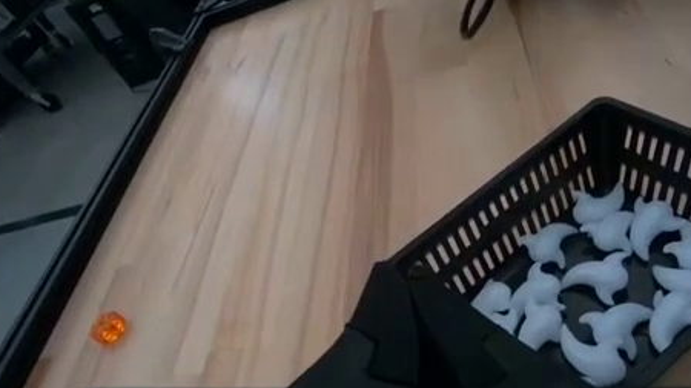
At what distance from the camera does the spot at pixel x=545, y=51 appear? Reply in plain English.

In camera coordinates, the spot at pixel x=545, y=51 has a depth of 15.2 in.

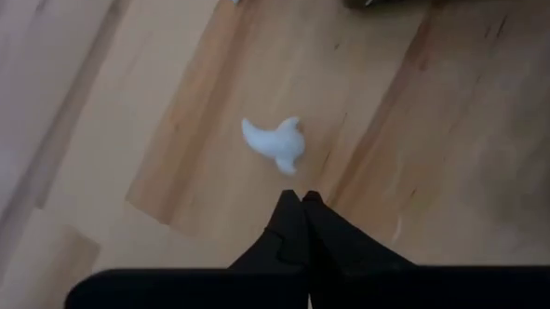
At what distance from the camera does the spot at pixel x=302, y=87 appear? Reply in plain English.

In camera coordinates, the spot at pixel x=302, y=87 has a depth of 5.6 in.

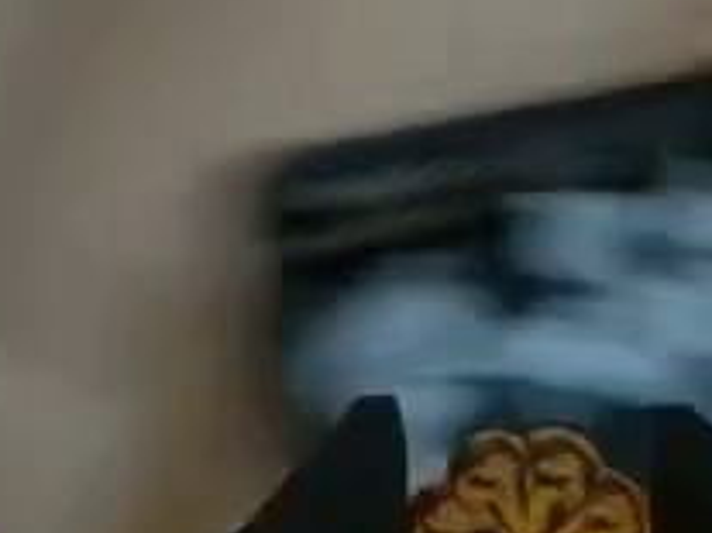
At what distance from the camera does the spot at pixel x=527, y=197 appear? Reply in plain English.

In camera coordinates, the spot at pixel x=527, y=197 has a depth of 8.7 in.

